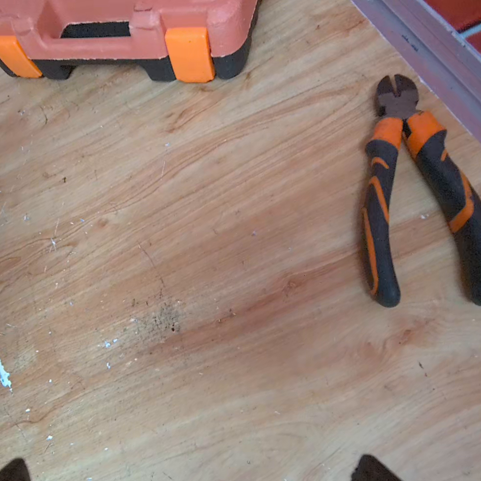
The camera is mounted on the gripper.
Please tell me if, in the camera image, the end effector must shift up or down to be aimed at the handle at x=460, y=202.

up

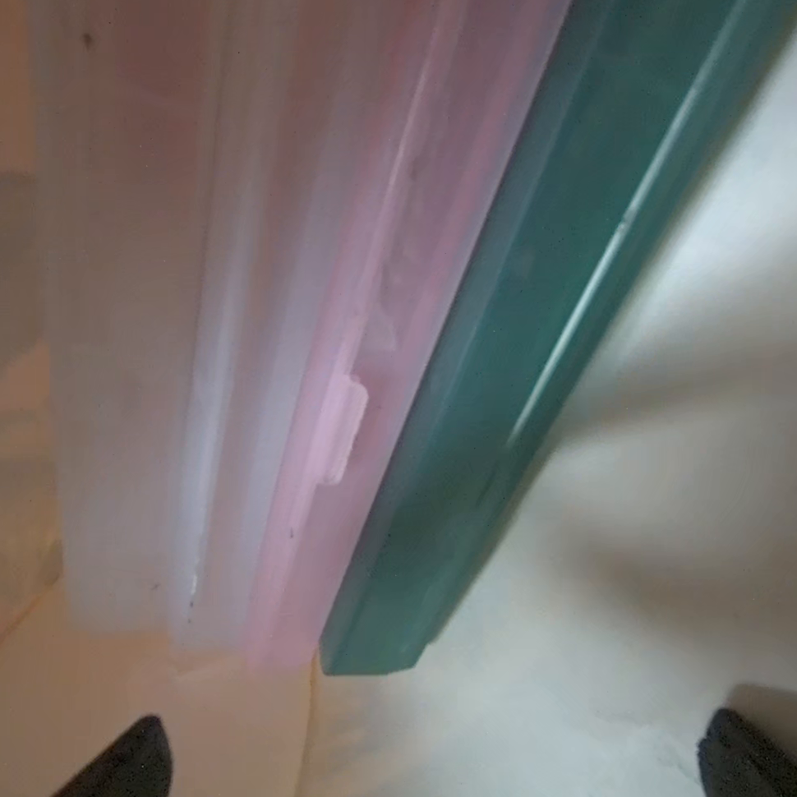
Please tell me if, in the camera image, the end effector must shift up or down to be aimed at the dark green case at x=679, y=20.

up

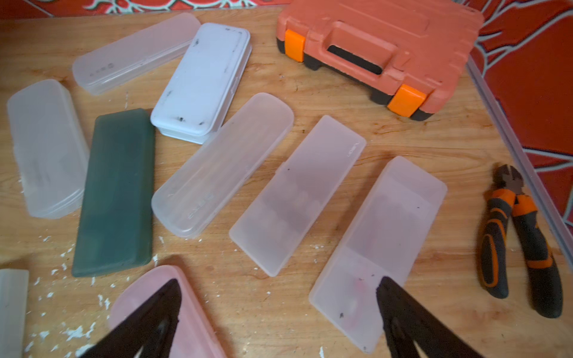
Please tell me if, in the camera image, the end effector must shift up or down to be aimed at the frosted white pencil case at x=192, y=107.

up

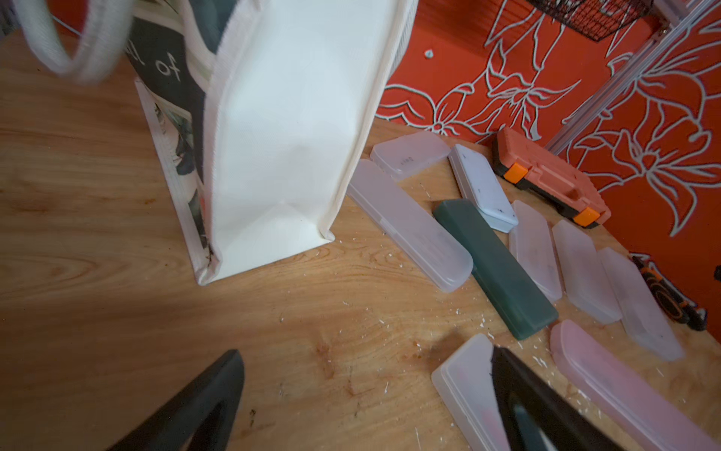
Please tell me if, in the camera image, the end effector must shift up or down to be aimed at the pink case at x=662, y=429.

down

